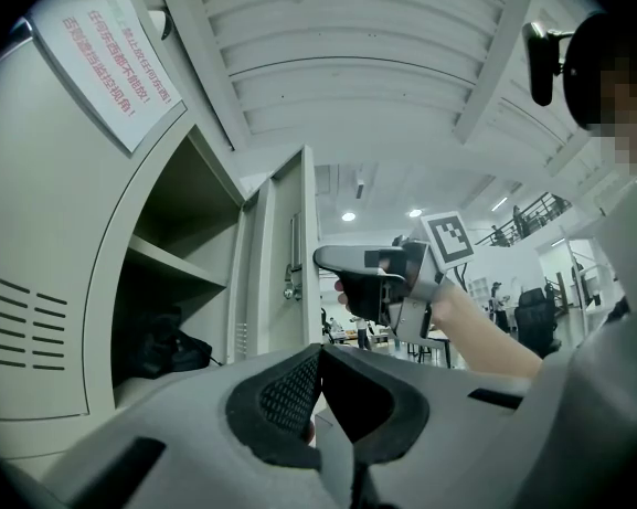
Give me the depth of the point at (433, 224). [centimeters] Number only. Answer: 16.0
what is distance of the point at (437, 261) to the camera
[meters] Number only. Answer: 0.146
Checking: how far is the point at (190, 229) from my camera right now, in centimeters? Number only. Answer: 48.5
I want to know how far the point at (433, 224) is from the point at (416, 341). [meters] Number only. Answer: 0.128
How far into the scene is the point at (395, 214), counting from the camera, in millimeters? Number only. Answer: 5493
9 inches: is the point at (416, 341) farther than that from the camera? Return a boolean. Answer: false
